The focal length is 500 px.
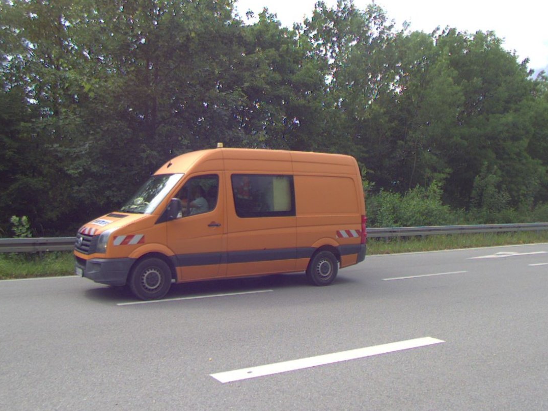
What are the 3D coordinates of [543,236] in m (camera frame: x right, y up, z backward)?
(11.76, -1.32, -23.48)

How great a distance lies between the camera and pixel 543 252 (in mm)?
17357

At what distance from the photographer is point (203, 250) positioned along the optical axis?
8643mm

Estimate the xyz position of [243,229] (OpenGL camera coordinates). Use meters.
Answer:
(-0.57, -0.42, -9.09)

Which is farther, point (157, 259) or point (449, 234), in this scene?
point (449, 234)

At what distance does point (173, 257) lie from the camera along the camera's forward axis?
8.43 metres

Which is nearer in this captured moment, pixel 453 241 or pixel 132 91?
pixel 132 91

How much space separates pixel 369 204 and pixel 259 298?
386cm

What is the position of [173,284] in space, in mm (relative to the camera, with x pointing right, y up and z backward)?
(-1831, -1377, -8919)

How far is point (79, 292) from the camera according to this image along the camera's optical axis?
8.30 m

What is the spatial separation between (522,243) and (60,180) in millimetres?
17722

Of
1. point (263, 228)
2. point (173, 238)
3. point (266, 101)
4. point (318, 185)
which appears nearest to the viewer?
point (173, 238)

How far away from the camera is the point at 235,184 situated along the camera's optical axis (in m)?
9.15

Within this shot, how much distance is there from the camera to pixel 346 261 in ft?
35.1

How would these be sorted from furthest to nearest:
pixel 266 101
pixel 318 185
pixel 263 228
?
1. pixel 266 101
2. pixel 318 185
3. pixel 263 228

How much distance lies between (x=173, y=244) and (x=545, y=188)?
32.3 metres

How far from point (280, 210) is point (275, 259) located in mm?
910

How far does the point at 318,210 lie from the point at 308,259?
98cm

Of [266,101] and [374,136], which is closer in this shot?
[266,101]

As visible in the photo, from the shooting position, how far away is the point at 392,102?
1453 inches

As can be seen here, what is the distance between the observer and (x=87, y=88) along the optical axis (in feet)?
38.3

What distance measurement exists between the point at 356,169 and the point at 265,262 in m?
2.91

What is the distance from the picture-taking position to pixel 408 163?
30.6 m
